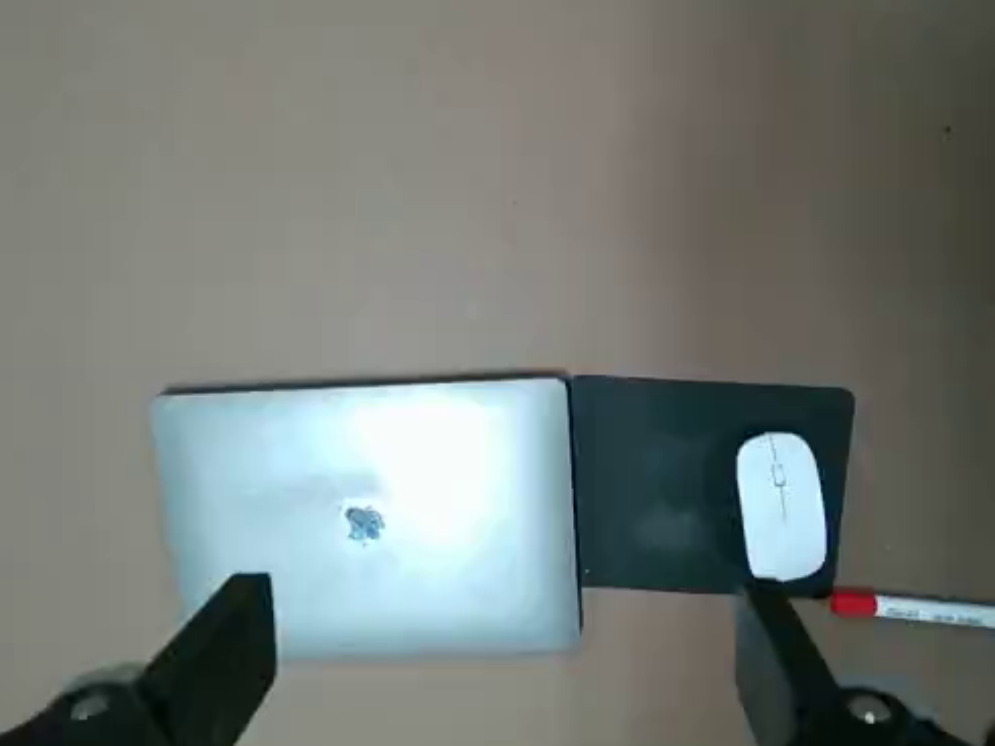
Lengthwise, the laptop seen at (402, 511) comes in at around 305 millimeters.
